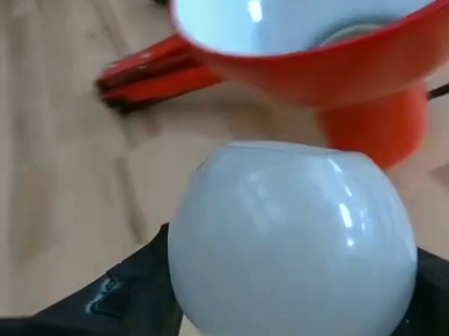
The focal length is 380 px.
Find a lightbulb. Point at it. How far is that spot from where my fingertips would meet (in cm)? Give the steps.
Where the fingertips would meet: at (274, 241), depth ≈ 10.9 cm
Lightbulb: at (291, 256), depth ≈ 6.9 cm
Forward = object depth - fingertip depth = 6.9 - 10.9 = -4.0 cm
Right of the fingertips ≈ -0.1 cm
Down from the fingertips ≈ -0.4 cm
Distance = √(forward² + right² + down²) = √((-4.0)² + (-0.1)² + (-0.4)²) = 4.0 cm
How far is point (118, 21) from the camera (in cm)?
38.1
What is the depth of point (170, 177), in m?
0.258
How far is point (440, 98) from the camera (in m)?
0.232
